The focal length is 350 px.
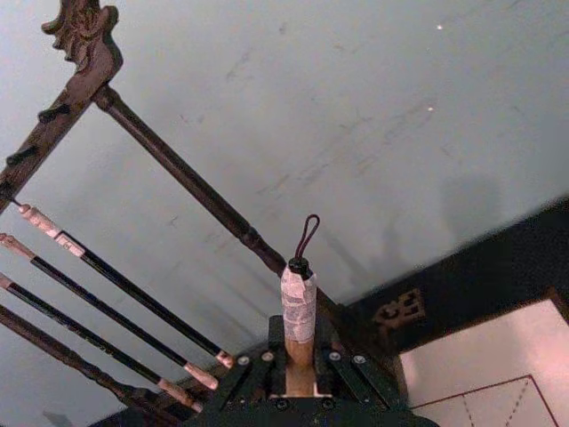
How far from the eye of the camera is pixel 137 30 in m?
0.288

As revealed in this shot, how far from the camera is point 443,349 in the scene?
0.310 meters

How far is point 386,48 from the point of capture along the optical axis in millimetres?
279

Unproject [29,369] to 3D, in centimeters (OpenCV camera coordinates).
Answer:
(-45.1, 27.8, 61.9)

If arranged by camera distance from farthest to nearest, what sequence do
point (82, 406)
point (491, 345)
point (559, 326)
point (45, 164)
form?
point (82, 406)
point (45, 164)
point (491, 345)
point (559, 326)

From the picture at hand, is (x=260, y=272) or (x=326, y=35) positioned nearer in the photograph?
(x=326, y=35)

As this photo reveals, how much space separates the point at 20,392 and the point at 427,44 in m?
0.878

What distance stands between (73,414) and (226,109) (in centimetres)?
73.5

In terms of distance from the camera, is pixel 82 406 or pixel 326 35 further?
pixel 82 406

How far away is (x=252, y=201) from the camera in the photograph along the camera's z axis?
0.374 meters

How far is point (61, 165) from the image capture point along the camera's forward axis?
0.371 meters

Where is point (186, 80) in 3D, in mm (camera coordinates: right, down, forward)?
(-85, -118, 308)

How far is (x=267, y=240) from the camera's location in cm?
40.1

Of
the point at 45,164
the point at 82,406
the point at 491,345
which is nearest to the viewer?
the point at 491,345

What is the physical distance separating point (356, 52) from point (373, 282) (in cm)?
26.0

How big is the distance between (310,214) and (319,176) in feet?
0.153

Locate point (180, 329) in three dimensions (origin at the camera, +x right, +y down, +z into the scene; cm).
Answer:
(-8.3, 9.5, 28.6)

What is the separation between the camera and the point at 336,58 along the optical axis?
0.286m

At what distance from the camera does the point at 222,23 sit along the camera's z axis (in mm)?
279

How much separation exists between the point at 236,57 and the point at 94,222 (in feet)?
0.857

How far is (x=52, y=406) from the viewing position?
0.692 meters

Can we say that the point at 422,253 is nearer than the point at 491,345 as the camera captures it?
No

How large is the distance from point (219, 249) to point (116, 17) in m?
0.278
